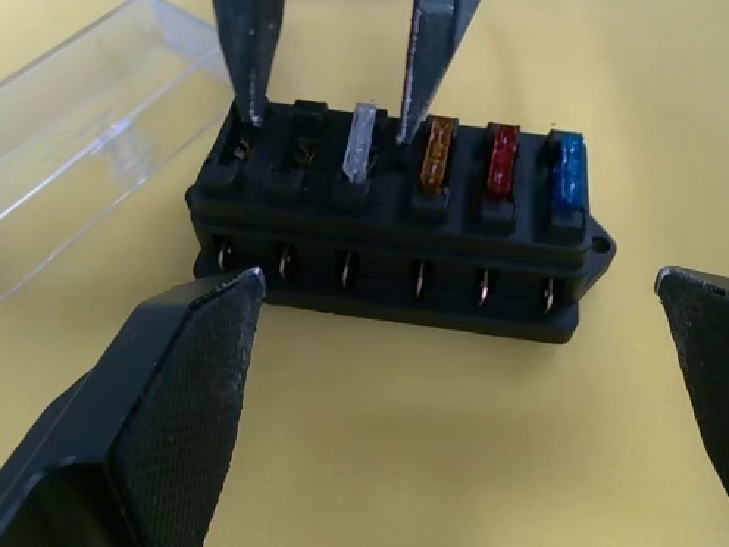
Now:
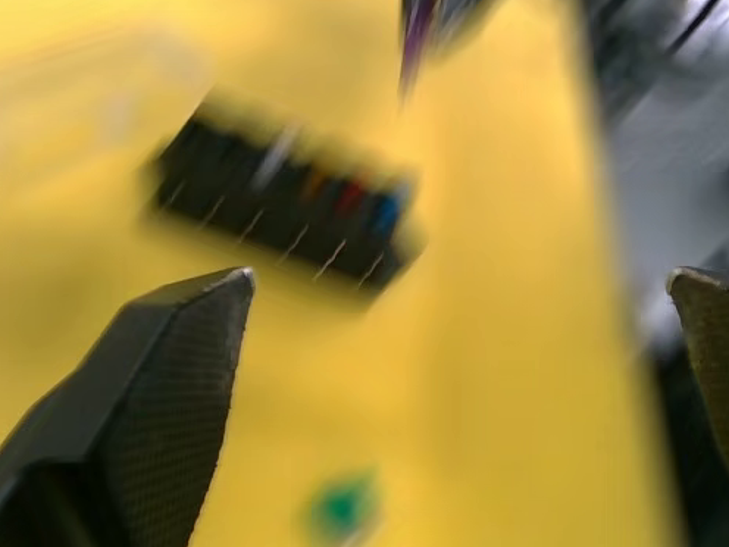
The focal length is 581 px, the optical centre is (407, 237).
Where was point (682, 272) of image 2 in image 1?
on the gripper
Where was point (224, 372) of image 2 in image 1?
on the gripper
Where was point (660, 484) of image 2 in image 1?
out of view
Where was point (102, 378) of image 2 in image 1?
on the gripper
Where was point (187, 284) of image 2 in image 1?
on the gripper
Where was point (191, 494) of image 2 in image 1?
on the gripper
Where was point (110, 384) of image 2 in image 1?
on the gripper
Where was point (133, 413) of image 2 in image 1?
on the gripper
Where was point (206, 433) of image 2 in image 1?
on the gripper
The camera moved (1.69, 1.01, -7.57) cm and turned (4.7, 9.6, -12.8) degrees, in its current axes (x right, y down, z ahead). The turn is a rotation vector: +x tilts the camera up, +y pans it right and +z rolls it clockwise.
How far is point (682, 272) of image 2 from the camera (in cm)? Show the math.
Same point in image 1: it moves with the camera, so can't triangulate
Depth ≈ 9.7 cm
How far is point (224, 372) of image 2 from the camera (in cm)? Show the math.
Same point in image 1: it moves with the camera, so can't triangulate
Depth ≈ 8.5 cm
